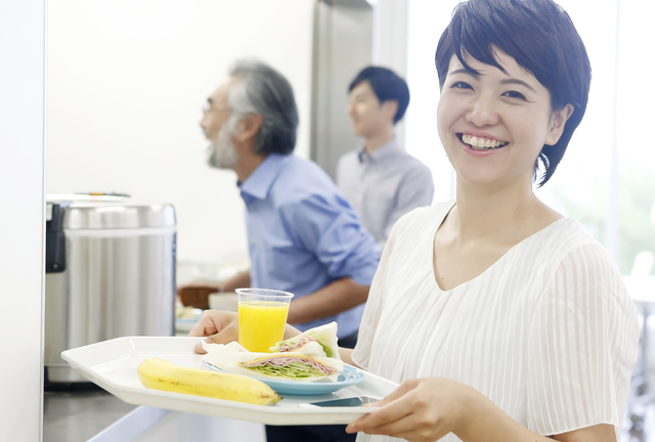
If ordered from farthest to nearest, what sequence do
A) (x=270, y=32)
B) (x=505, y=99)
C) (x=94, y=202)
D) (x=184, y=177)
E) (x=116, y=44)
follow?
(x=270, y=32)
(x=184, y=177)
(x=116, y=44)
(x=94, y=202)
(x=505, y=99)

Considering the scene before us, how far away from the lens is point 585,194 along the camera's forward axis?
5.23 m

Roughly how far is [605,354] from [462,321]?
24cm

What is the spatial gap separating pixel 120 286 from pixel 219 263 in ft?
5.21

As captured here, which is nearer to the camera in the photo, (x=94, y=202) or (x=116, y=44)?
(x=94, y=202)

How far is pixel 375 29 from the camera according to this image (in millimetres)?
3965

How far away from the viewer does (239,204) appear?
10.3ft

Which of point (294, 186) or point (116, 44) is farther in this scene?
point (116, 44)

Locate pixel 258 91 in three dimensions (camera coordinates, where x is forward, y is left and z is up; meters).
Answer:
(2.11, 0.24, 0.46)

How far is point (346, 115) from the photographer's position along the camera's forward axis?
12.7ft

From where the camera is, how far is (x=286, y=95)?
7.04ft

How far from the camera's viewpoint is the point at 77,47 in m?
2.06

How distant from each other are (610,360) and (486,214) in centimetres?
34

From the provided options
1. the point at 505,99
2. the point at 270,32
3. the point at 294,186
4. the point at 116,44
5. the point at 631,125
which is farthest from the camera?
the point at 631,125

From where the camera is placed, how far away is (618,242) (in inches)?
210

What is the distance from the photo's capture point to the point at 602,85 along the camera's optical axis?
5.13 meters

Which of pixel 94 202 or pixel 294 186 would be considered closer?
pixel 94 202

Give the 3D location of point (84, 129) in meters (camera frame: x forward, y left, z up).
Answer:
(2.08, 0.85, 0.32)

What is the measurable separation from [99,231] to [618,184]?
508 centimetres

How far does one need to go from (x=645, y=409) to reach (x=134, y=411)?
3.70m

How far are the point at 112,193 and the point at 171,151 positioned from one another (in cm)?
144

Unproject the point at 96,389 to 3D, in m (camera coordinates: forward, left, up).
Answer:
(1.19, 0.46, -0.33)

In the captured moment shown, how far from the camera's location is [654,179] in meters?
5.16
